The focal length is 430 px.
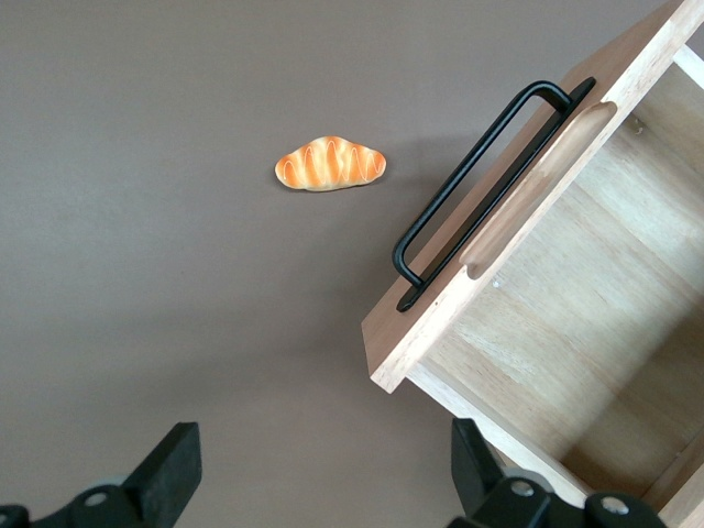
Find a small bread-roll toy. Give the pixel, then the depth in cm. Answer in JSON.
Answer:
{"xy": [330, 164], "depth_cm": 51.4}

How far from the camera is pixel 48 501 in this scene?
0.579 meters

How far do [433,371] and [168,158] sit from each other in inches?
17.06

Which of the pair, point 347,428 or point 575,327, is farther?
point 347,428

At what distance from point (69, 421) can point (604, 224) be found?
67.6cm

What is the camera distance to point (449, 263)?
10.80 inches

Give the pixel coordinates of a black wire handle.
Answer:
(463, 169)

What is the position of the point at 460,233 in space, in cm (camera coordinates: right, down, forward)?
(7.2, -2.5, 29.1)

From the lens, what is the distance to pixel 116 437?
572mm

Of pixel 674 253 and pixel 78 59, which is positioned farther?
pixel 78 59

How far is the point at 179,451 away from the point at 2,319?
584 millimetres

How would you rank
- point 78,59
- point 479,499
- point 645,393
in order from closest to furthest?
point 479,499
point 645,393
point 78,59

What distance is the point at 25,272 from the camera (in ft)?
1.787

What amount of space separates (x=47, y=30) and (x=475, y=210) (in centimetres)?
56.5

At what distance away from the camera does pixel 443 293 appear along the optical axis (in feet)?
0.823

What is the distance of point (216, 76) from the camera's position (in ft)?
1.724

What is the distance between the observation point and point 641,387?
1.261ft

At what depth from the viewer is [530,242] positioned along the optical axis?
367 millimetres

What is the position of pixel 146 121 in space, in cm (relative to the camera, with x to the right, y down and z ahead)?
(-26.0, -18.5, 52.9)
